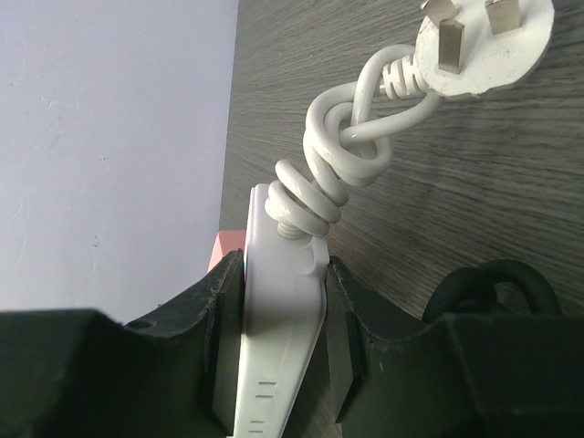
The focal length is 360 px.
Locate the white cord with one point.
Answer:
[328, 173]

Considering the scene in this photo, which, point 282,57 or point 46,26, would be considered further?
point 46,26

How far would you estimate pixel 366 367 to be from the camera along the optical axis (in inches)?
2.61

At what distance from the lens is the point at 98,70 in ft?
1.536

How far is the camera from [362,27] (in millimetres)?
204

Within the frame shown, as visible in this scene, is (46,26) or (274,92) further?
(46,26)

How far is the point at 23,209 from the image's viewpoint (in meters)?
0.482

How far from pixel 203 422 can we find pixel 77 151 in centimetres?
51.1

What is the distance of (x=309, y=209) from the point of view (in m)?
0.125

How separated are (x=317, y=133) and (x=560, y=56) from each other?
78 millimetres

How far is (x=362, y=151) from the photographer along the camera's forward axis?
0.382 ft

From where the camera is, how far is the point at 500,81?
0.091 meters

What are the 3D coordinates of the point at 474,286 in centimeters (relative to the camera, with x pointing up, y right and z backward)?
(-2.4, 6.4, -12.5)

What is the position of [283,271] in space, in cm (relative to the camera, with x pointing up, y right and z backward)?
(-1.9, -0.4, -12.7)

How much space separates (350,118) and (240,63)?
36.3cm

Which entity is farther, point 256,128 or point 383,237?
point 256,128

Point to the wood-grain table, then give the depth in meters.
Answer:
[438, 182], 0.151 meters

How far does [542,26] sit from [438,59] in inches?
0.92

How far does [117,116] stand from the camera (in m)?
0.492
